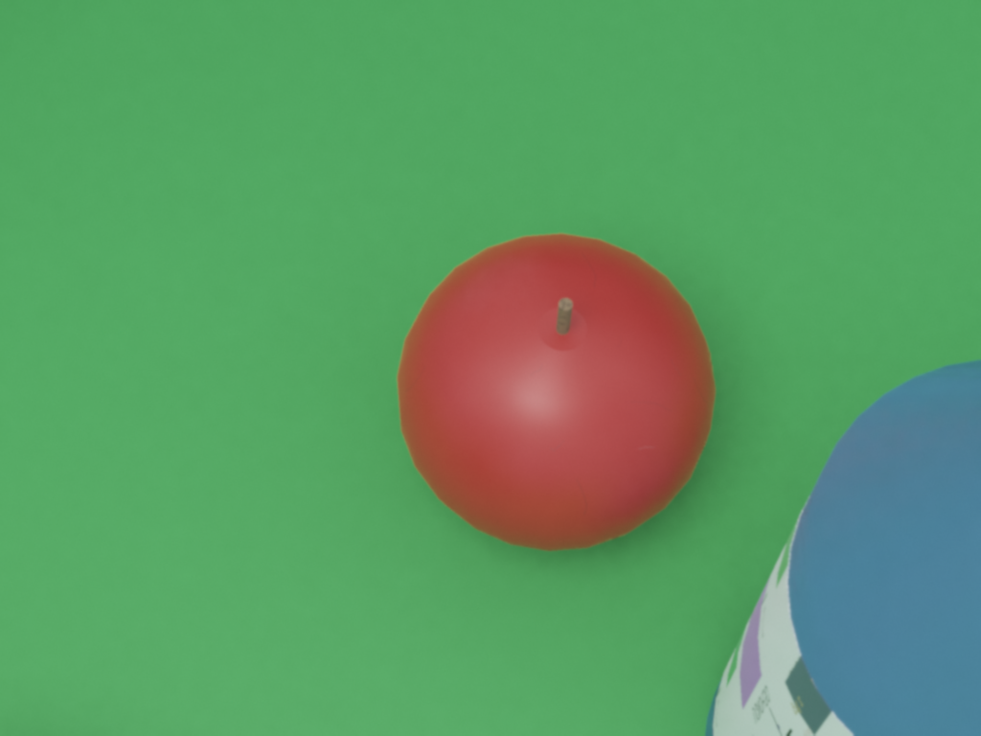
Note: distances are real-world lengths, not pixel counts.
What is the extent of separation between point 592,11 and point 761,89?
4.3 centimetres

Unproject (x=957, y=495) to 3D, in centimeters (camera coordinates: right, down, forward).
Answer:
(5.8, 1.6, 23.6)

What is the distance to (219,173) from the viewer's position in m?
0.422

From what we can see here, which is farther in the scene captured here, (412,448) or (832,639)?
(412,448)

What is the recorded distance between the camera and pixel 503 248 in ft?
1.186

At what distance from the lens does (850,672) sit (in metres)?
0.254

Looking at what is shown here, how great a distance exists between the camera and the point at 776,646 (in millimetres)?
287

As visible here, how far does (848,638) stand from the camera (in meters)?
0.253

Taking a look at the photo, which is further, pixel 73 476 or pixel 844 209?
pixel 844 209

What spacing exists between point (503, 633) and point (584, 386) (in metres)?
0.064

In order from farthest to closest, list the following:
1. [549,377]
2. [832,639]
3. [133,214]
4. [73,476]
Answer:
[133,214]
[73,476]
[549,377]
[832,639]

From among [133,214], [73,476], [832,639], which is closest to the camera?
[832,639]

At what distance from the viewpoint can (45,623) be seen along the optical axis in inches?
14.93

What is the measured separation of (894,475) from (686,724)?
0.449 feet

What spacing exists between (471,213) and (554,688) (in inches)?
4.24

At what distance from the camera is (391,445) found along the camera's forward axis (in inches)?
15.59

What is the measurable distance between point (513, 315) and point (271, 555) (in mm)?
78

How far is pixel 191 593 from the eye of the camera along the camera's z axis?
1.254ft

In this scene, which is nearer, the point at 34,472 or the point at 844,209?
the point at 34,472

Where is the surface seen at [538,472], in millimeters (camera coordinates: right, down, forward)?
(9, 19, 344)

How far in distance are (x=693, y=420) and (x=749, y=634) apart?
51mm

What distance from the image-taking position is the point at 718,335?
1.337 feet

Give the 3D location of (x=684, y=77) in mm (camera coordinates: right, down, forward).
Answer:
(44, -66, 434)
